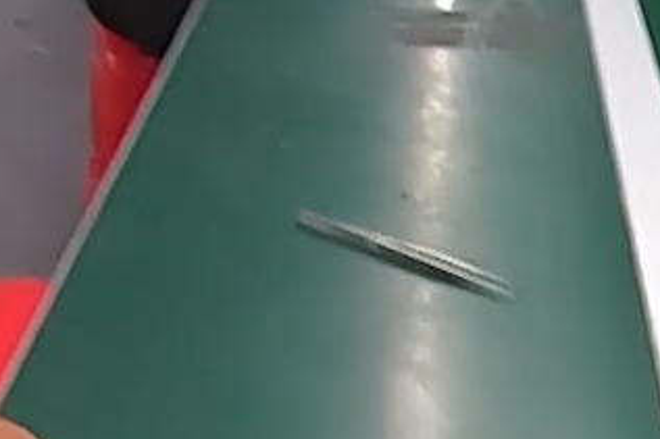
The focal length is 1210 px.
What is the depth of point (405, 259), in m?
0.636
